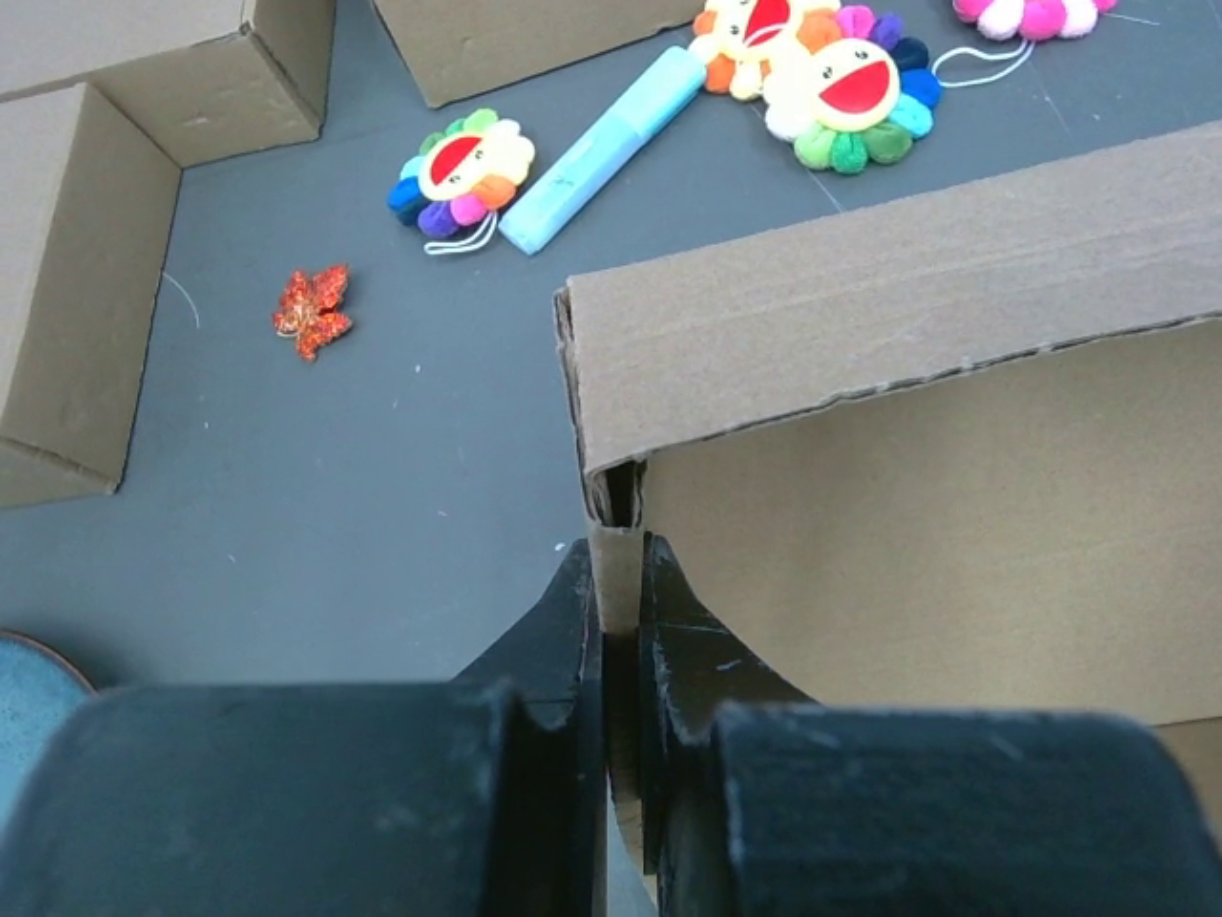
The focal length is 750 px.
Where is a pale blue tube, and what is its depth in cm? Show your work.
Pixel: (673, 81)
Opposite edges: (511, 242), (696, 57)
Size in pixels = sqrt((696 - 511)**2 + (242 - 57)**2) = 262 px
True size ~ 11.9 cm
Distance from the camera = focal length * true size / size in pixels = 750 * 11.9 / 262 = 34.1 cm
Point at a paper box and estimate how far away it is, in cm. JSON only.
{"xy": [913, 428], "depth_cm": 16.6}
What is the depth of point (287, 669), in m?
0.291
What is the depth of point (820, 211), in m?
0.313
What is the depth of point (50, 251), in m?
0.314
